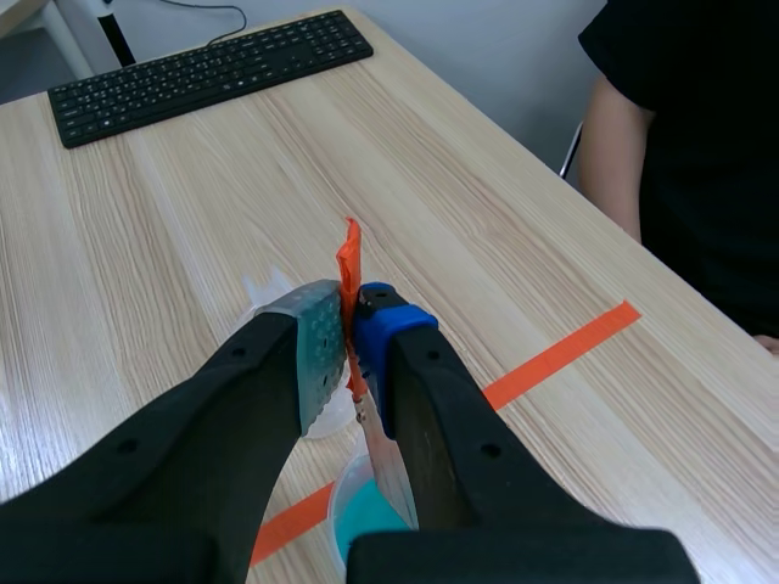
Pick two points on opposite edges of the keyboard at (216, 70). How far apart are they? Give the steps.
Physical size ≈ 42.4 cm
Edge pixels: (54, 120), (356, 29)
Apparent size = √((356 - 54)² + (120 - 29)²) = 315 px
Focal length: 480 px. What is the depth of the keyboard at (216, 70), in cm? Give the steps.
Distance = focal length · physical size / apparent size = 480 · 42.4 / 315 = 64.6 cm
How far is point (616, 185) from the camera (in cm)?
60.4
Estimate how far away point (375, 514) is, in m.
0.310
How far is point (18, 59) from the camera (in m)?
0.914
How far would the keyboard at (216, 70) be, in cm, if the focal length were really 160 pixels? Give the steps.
Distance = focal length · physical size / apparent size = 160 · 42.4 / 315 = 21.5 cm
